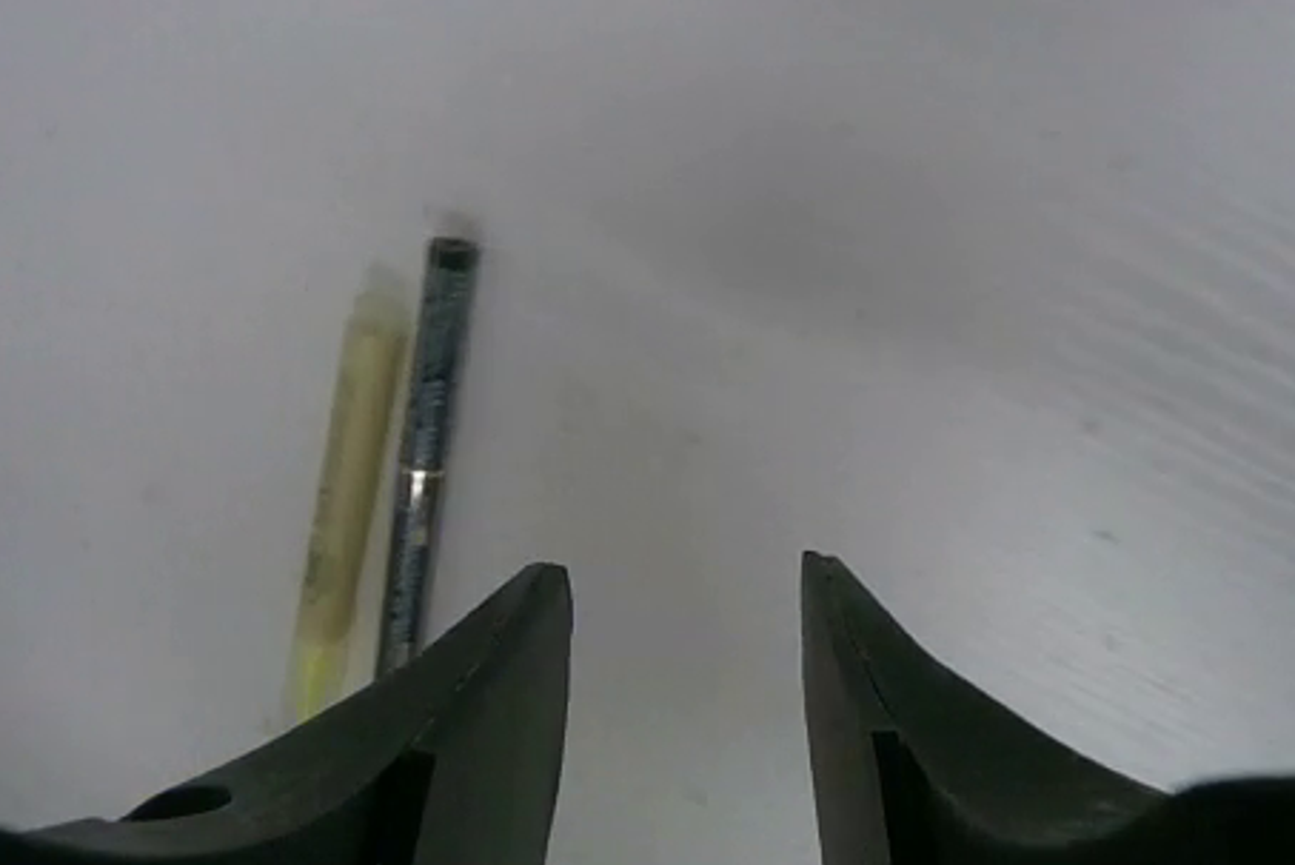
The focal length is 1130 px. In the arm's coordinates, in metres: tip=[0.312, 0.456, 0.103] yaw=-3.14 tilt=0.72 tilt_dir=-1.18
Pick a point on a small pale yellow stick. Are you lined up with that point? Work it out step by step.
Small pale yellow stick: at (380, 315)
Where the gripper would land, going straight down: (818, 460)
Gap right in the picture ≈ -0.094 m
Gap up in the picture ≈ 0.025 m
Picture right, in the arm's axes = (cos(yaw), sin(yaw)) = (cos(-3.14), sin(-3.14)) = (-1.000, -0.002)
Picture up, in the arm's axes = (-sin(yaw), cos(yaw)) = (0.002, -1.000)
Move = gap right × picture right + gap up × picture up = -0.094 × (-1.000, -0.002) + 0.025 × (0.002, -1.000) = (0.094, -0.025) m
Goal = tip + move = (0.312, 0.456) + (0.094, -0.025) = (0.406, 0.431) m
Distance to move = √(0.094² + (-0.025)²) = 0.097 m
Lined up (within 0.02 m)? 0.097 ≥ 0.02, so no
